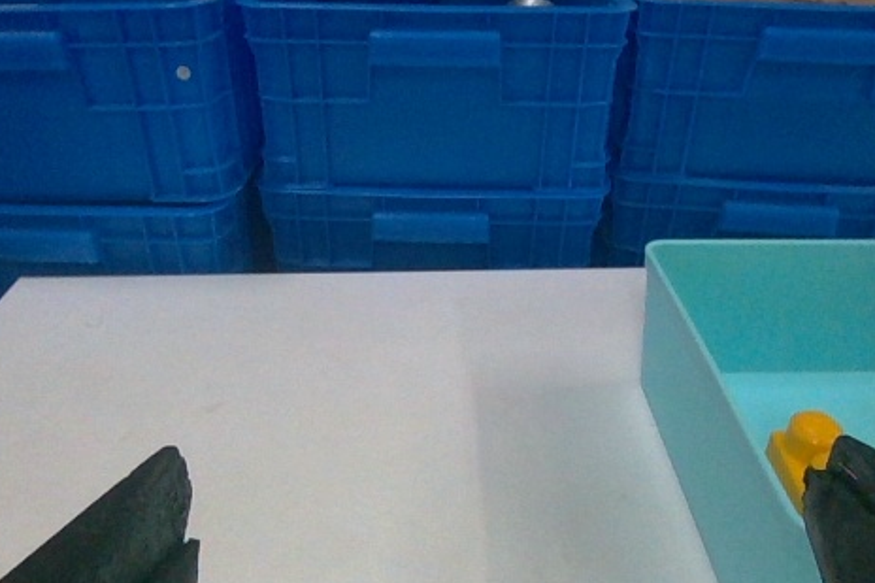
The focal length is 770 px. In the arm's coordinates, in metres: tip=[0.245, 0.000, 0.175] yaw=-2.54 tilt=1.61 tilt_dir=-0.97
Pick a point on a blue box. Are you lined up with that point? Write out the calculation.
Blue box: pixel (709, 400)
Spot straight below the gripper: below the image
Gap right in the image ≈ 0.119 m
Gap up in the image ≈ 0.218 m
Image right, in the arm's axes = (cos(yaw), sin(yaw)) = (cos(-2.54), sin(-2.54)) = (-0.824, -0.566)
Image up, in the arm's axes = (-sin(yaw), cos(yaw)) = (0.566, -0.824)
Move = gap right · image right + gap up · image up = 0.119 · (-0.824, -0.566) + 0.218 · (0.566, -0.824) = (0.025, -0.247) m
New position = tip + move = (0.245, 0.000) + (0.025, -0.247) = (0.270, -0.247) m
Distance to move = √(0.025² + (-0.247)²) = 0.248 m
Lined up (within 0.02 m)? 0.248 ≥ 0.02, so no
